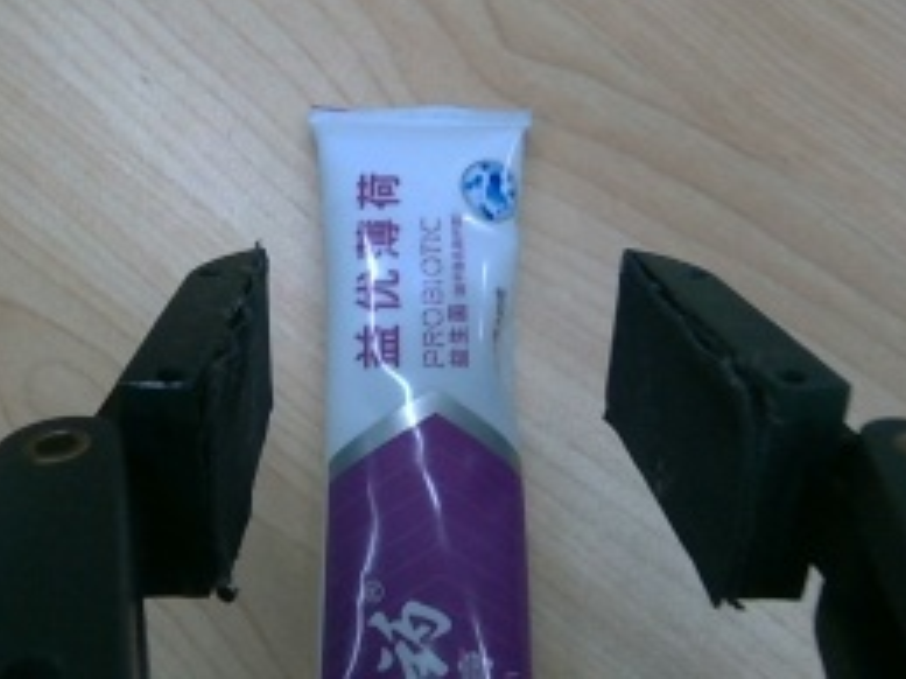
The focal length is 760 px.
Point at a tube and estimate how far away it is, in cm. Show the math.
Location: (421, 162)
Edges: (328, 394), (510, 393)
Size in pixels = sqrt((510 - 328)**2 + (394 - 393)**2) = 182 px
Actual size ~ 3.3 cm
Depth = focal length * actual size / size in pixels = 760 * 3.3 / 182 = 13.8 cm
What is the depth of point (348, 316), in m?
0.141
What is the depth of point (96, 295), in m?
0.155
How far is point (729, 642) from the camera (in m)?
0.138
